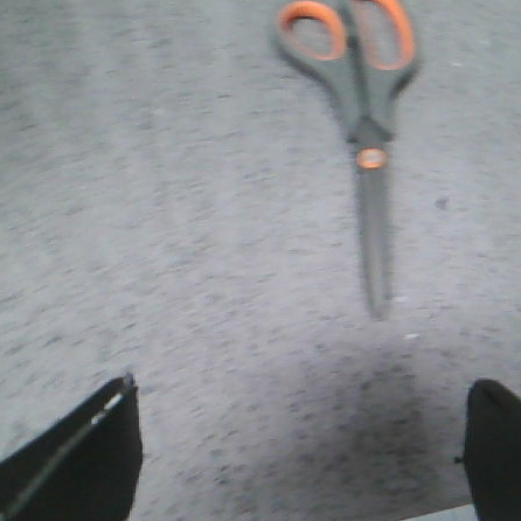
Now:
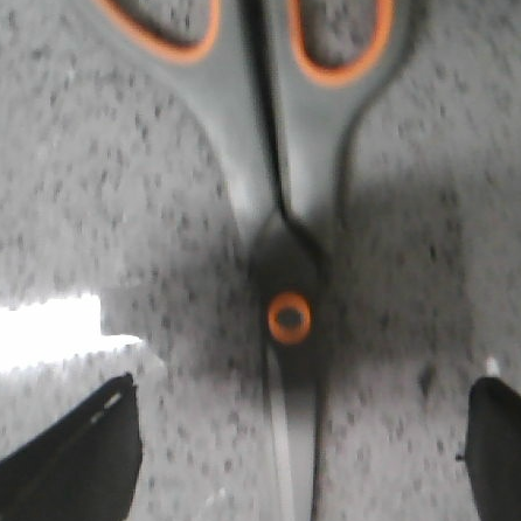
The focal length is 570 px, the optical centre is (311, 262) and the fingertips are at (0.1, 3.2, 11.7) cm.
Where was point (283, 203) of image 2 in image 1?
[369, 114]
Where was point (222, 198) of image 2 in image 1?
[338, 121]
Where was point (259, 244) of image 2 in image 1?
[358, 129]
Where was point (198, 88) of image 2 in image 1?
[330, 69]
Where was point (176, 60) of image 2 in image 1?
[321, 58]
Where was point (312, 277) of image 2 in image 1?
[382, 143]
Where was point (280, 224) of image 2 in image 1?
[368, 121]
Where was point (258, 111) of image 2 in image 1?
[356, 81]
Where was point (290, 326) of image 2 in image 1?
[372, 161]
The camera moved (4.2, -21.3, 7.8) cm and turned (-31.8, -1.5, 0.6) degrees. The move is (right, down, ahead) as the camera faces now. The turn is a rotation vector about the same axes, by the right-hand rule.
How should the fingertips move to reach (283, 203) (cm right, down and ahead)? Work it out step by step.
In image 1: (369, 114)
Lens distortion: small
Without the rotation = (369, 114) rotated by (31.8, 1.5, -0.6) degrees = (407, -339)
Parallax in y = -339 - 203 = -542 px
Pixels from centre = -339 - 262 = -601 px
Depth = (focal length * move down - pixels from centre * move ahead) / parallax = (570 * (-21.3) - (-601) * 7.8) / (-542) = (-12141 - (-4687.8)) / (-542) = -7453.2 / (-542) = 13.8 cm
Right of the camera = (x - centre x) * depth / focal length = (283 - 311) * 13.8 / 570 = -0.7 cm
Down from the camera = (y - centre y) * depth / focal length = (203 - 262) * 13.8 / 570 = -1.4 cm
From the fingertips = (right, down, depth) - fingertips = (-0.7, -1.4, 13.8) - (0.1, 3.2, 11.7) = (-0.8, -4.6, 2.1) cm
Between the fingers? no
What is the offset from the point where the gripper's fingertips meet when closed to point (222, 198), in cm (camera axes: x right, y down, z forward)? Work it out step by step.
In image 1: (338, 121)
Lens distortion: small
Without the rotation = (338, 121) rotated by (31.8, 1.5, -0.6) degrees = (363, -323)
Parallax in y = -323 - 198 = -521 px
Pixels from centre = -323 - 262 = -585 px
Depth = (focal length * move down - pixels from centre * move ahead) / parallax = (570 * (-21.3) - (-585) * 7.8) / (-521) = (-12141 - (-4563)) / (-521) = -7578 / (-521) = 14.5 cm
Right of the camera = (x - centre x) * depth / focal length = (222 - 311) * 14.5 / 570 = -2.3 cm
Down from the camera = (y - centre y) * depth / focal length = (198 - 262) * 14.5 / 570 = -1.6 cm
From the fingertips = (right, down, depth) - fingertips = (-2.3, -1.6, 14.5) - (0.1, 3.2, 11.7) = (-2.4, -4.8, 2.8) cm
Between the fingers? no
